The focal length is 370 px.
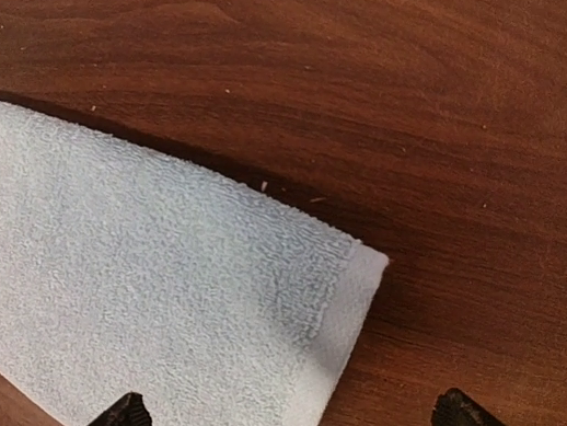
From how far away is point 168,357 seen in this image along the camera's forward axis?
153 millimetres

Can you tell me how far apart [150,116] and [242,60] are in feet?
0.172

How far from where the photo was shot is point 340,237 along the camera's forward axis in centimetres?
13.5

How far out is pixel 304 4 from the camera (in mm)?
165

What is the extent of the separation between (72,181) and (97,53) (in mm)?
78

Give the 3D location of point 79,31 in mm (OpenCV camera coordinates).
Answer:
(-127, -113, 189)

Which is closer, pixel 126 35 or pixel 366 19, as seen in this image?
pixel 366 19

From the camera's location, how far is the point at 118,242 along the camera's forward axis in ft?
0.530

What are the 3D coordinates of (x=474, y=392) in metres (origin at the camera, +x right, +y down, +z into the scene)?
(0.083, 0.078, 0.134)

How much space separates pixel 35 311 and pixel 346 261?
16.7 centimetres

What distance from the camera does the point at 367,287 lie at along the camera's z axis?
0.133 meters

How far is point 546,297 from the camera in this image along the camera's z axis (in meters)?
0.133

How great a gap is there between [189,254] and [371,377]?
93 mm

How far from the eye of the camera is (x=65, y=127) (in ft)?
0.549

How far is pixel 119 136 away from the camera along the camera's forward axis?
174 mm

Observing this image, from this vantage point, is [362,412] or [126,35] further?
[126,35]

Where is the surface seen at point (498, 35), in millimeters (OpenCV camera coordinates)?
(106, -88, 148)

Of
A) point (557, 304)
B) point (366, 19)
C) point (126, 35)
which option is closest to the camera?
point (557, 304)

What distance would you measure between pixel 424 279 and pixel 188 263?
9.9 centimetres

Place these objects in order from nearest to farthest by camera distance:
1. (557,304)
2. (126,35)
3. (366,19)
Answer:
(557,304)
(366,19)
(126,35)

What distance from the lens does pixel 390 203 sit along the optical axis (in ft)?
0.488

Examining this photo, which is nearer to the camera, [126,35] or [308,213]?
[308,213]

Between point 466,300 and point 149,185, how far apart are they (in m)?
0.145
